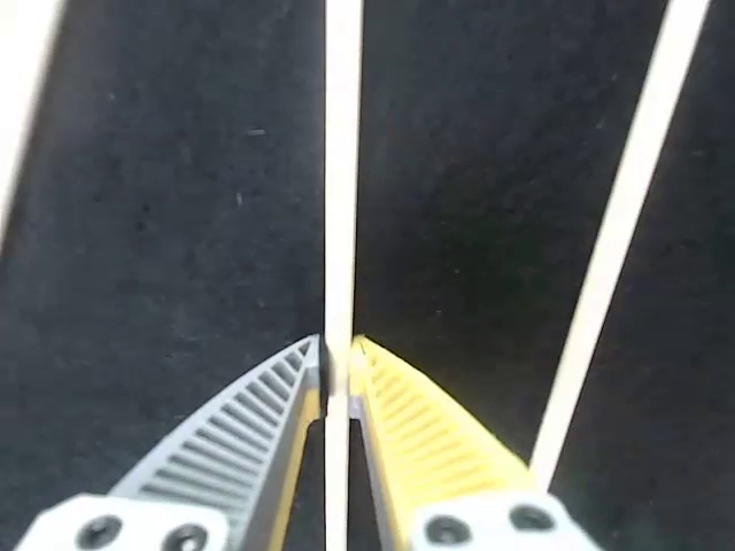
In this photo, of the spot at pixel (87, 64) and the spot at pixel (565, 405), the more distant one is the spot at pixel (565, 405).
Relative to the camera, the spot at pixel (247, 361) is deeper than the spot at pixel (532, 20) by 30 millimetres.
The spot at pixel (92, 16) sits 85 millimetres from the camera.
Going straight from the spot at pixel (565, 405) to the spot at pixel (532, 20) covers 83 millimetres.
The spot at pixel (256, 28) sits 85 millimetres from the camera.
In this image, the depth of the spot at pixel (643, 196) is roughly 99 millimetres.
